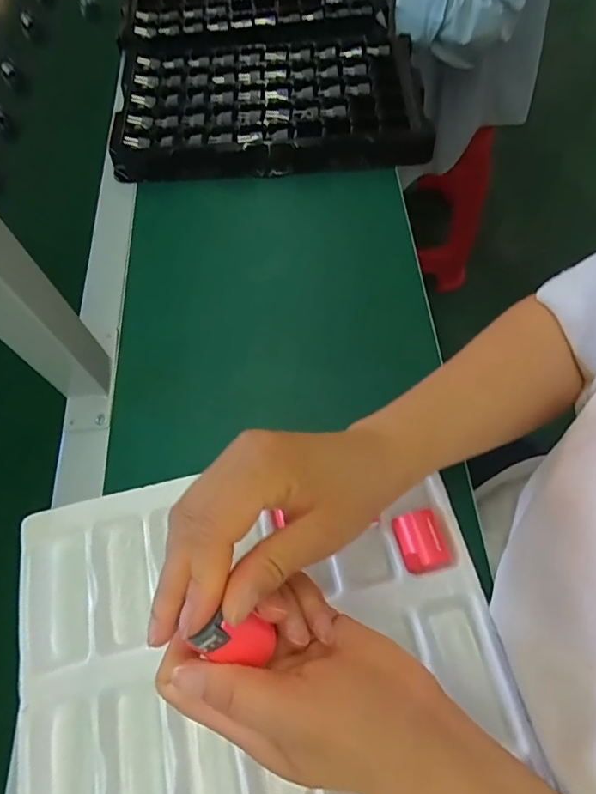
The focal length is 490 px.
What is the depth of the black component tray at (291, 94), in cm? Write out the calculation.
Edges: (113, 116), (419, 94)
Actual size ~ 38.4 cm
Apparent size = sqrt((419 - 113)**2 + (116 - 94)**2) = 307 px
Depth = focal length * actual size / apparent size = 490 * 38.4 / 307 = 61.3 cm
